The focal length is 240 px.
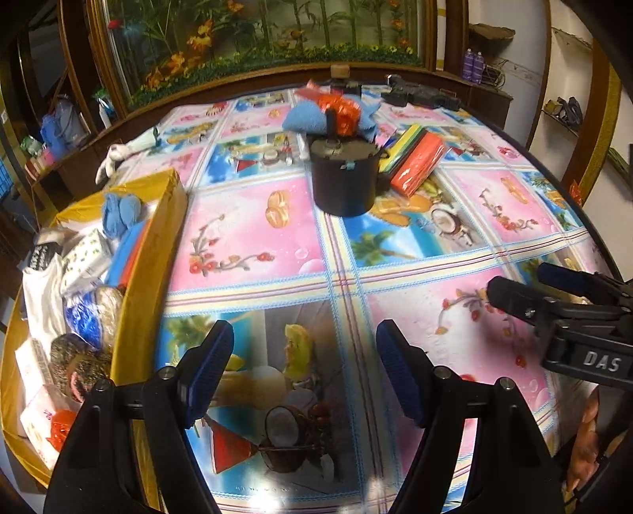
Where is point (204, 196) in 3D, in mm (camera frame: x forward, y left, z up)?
(251, 112, 71)

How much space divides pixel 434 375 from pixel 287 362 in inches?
3.53

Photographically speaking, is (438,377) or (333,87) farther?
(333,87)

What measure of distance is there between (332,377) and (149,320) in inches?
5.09

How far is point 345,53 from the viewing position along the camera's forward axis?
3.091 feet

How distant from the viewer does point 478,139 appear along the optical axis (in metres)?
0.311

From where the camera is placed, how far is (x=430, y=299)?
6.03 inches

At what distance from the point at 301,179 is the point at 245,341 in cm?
17.4

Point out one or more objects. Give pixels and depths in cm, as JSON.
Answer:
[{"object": "dark pot", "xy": [343, 178], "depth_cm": 17.6}, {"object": "yellow box", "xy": [146, 253], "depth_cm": 15.4}]

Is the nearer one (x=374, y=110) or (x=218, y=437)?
(x=218, y=437)

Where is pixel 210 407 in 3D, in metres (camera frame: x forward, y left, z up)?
(0.120, 0.057, -0.090)

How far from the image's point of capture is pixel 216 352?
9.0cm

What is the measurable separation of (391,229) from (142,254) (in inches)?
7.76

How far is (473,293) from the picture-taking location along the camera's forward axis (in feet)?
0.495

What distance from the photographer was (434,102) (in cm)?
39.1

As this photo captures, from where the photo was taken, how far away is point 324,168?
0.177m

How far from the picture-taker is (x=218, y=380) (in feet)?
0.288

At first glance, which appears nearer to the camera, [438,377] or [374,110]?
[438,377]
